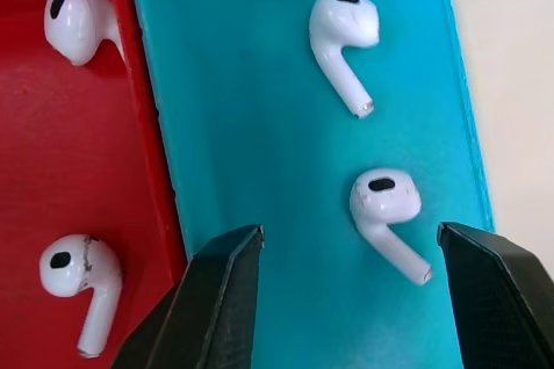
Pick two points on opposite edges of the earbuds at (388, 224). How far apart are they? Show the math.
Physical size ≈ 2.8 cm
Endpoints: (380, 169), (395, 267)
Size in the image = √((395 - 380)² + (267 - 169)²) = 99 px
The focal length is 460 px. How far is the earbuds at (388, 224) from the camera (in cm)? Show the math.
Distance from the camera = focal length · physical size / size in the image = 460 · 2.8 / 99 = 13.0 cm
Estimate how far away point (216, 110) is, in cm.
13.4
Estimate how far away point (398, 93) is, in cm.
13.6
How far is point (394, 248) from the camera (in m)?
0.127
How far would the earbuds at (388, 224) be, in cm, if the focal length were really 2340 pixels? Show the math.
Distance from the camera = focal length · physical size / size in the image = 2340 · 2.8 / 99 = 66.2 cm
